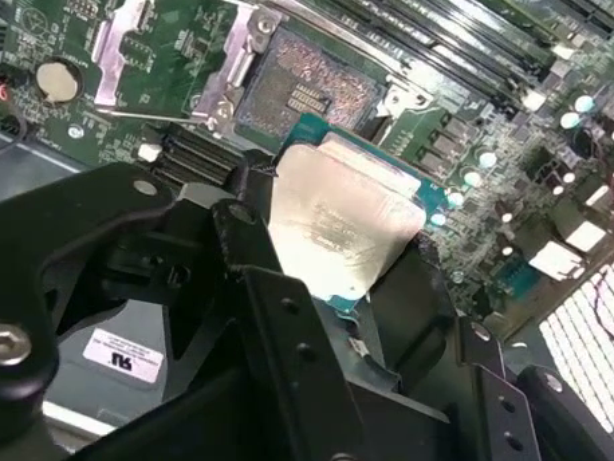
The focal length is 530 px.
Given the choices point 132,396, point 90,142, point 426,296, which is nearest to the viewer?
point 426,296

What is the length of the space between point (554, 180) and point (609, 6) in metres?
0.082

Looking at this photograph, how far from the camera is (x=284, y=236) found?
14.7 centimetres

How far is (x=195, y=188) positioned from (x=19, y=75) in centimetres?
19.1

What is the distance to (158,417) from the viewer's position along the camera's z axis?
66mm

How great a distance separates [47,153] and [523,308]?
0.276 m

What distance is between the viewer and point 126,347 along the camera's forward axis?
216mm

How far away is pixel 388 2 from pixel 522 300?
17.9 centimetres

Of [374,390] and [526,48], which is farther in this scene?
[526,48]

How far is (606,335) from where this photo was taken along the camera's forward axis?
0.245 m

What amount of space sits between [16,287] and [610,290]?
0.263m

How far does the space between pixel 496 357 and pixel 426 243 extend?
0.043 metres

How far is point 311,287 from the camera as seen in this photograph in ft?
0.515

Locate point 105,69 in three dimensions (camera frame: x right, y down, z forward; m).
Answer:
(-0.080, -0.064, 0.211)

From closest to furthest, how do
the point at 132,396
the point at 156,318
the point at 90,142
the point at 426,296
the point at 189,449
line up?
the point at 189,449 → the point at 426,296 → the point at 132,396 → the point at 156,318 → the point at 90,142

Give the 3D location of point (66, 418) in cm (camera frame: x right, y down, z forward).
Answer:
(-8.1, 6.3, 17.4)

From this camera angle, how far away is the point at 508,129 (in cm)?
26.8

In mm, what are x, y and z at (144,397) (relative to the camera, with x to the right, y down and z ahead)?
(-63, 65, 203)

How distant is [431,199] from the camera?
14.2cm

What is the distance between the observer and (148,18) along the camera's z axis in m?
0.248

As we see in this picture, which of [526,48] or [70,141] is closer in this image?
[526,48]

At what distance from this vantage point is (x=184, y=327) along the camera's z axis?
104mm

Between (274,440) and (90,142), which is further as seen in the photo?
(90,142)
